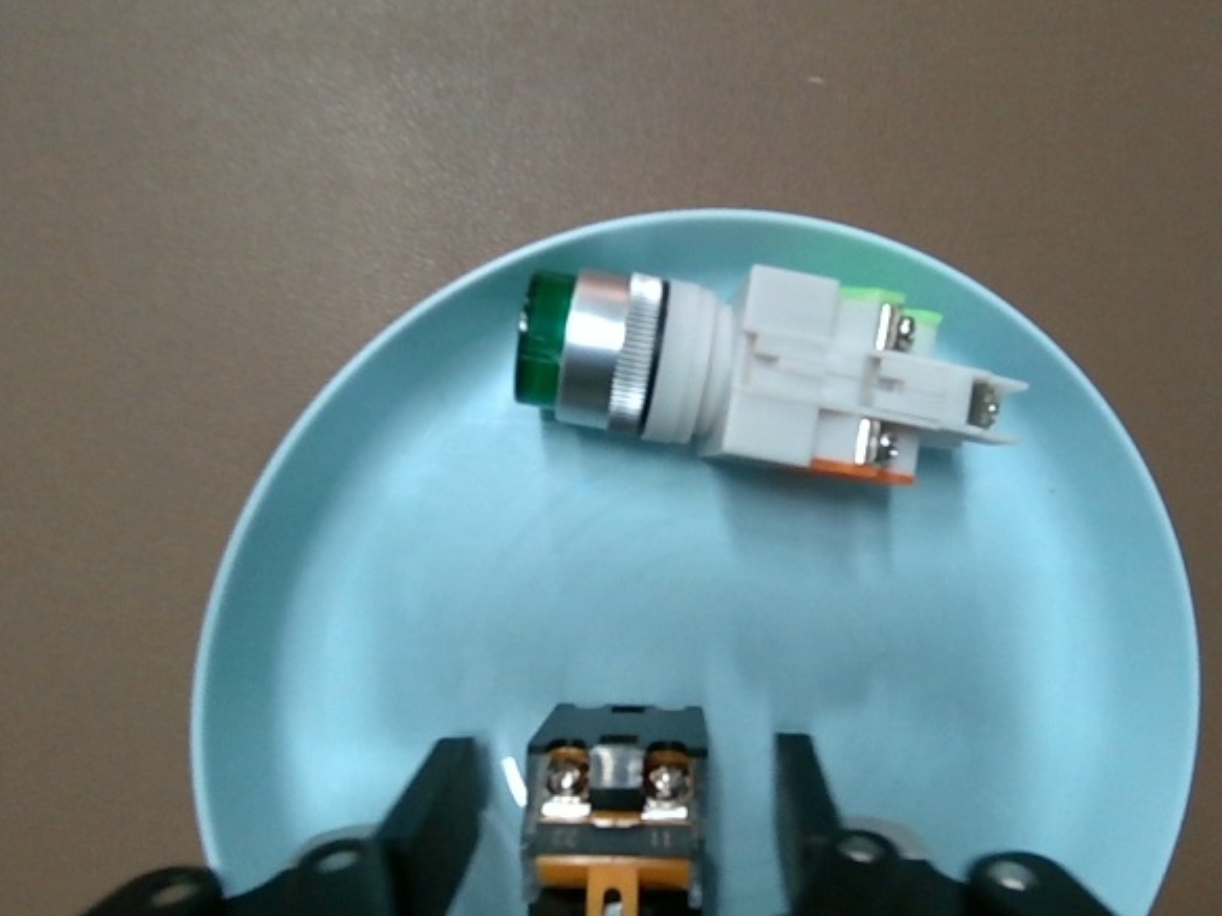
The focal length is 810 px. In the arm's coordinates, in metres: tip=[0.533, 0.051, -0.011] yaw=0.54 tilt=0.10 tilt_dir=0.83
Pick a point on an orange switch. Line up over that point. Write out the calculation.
Orange switch: at (613, 826)
Going straight down, the gripper lands at: (627, 774)
Gap right in the image ≈ -0.003 m
Gap up in the image ≈ 0.008 m (measured in the arm's xy plane; from this camera angle, the point appears below the landing spot)
Image right, in the arm's axes = (cos(yaw), sin(yaw)) = (cos(0.54), sin(0.54)) = (0.858, 0.514)
Image up, in the arm's axes = (-sin(yaw), cos(yaw)) = (-0.514, 0.858)
Move = gap right · image right + gap up · image up = -0.003 · (0.858, 0.514) + 0.008 · (-0.514, 0.858) = (-0.007, 0.005) m
Goal = tip + move = (0.533, 0.051) + (-0.007, 0.005) = (0.526, 0.056) m
Length of the move = √((-0.007)² + 0.005²) = 0.009 m
Lined up to begin with (within 0.02 m)? 0.009 < 0.02, so yes
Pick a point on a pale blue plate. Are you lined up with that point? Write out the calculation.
Pale blue plate: at (378, 499)
Going straight down, the gripper lands at: (627, 774)
Gap right in the image ≈ -0.046 m
Gap up in the image ≈ 0.058 m
Image right, in the arm's axes = (cos(yaw), sin(yaw)) = (cos(0.54), sin(0.54)) = (0.858, 0.514)
Image up, in the arm's axes = (-sin(yaw), cos(yaw)) = (-0.514, 0.858)
Move = gap right · image right + gap up · image up = -0.046 · (0.858, 0.514) + 0.058 · (-0.514, 0.858) = (-0.069, 0.026) m
Goal = tip + move = (0.533, 0.051) + (-0.069, 0.026) = (0.464, 0.077) m
Length of the move = √((-0.069)² + 0.026²) = 0.074 m
Lined up (within 0.02 m)? 0.074 ≥ 0.02, so no
